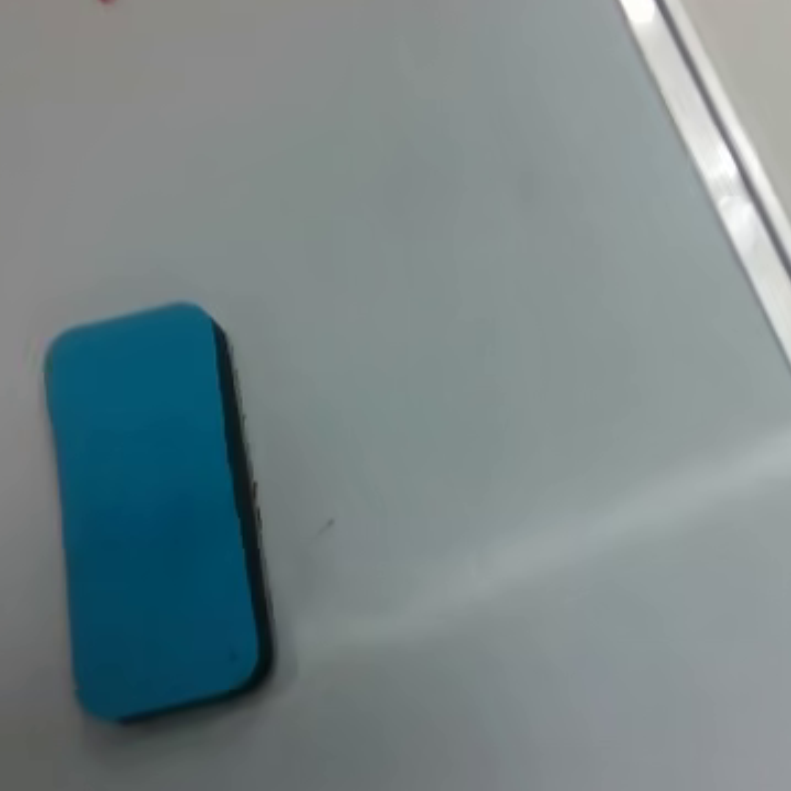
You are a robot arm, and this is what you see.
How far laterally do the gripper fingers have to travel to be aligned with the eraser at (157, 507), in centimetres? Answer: It comes to 9.6 cm to the left.
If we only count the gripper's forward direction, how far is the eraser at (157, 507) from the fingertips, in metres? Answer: It's 0.248 m.
